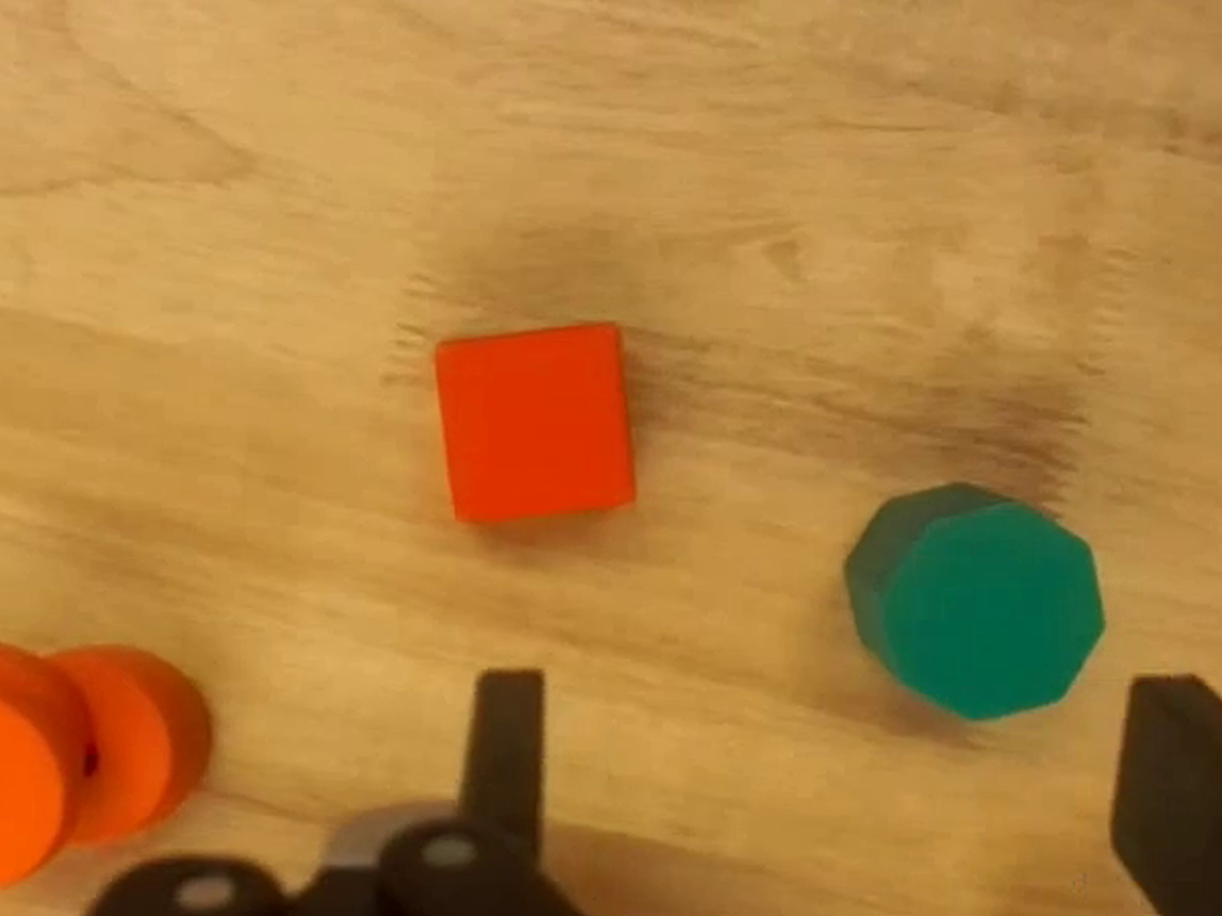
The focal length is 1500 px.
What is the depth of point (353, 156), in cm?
28.5
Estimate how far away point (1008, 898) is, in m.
0.306
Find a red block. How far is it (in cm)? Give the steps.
Position in the image: (529, 390)
Edges: (525, 333), (546, 515)
Apparent span = √((546 - 525)² + (515 - 333)²) = 183 px
Actual span ≈ 3.2 cm
Distance from the camera = focal length · actual span / apparent span = 1500 · 3.2 / 183 = 26.2 cm
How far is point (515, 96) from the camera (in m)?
0.283
